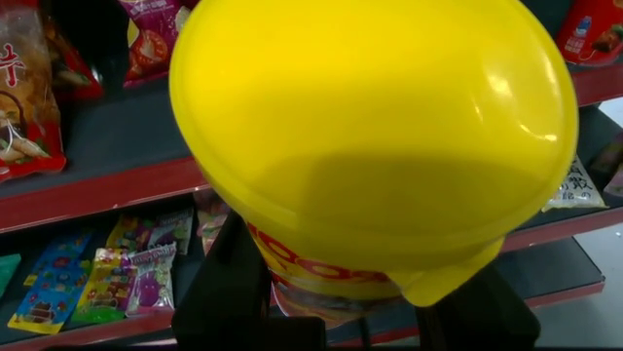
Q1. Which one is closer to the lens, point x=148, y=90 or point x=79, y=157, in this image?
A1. point x=79, y=157

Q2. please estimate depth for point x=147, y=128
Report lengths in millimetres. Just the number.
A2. 382

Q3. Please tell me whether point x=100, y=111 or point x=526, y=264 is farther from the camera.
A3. point x=526, y=264

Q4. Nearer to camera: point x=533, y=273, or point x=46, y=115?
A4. point x=46, y=115

